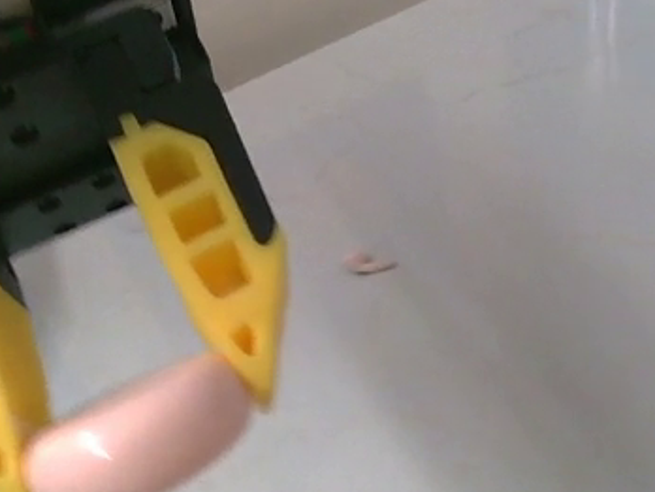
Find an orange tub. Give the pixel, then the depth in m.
There isn't an orange tub in this view.
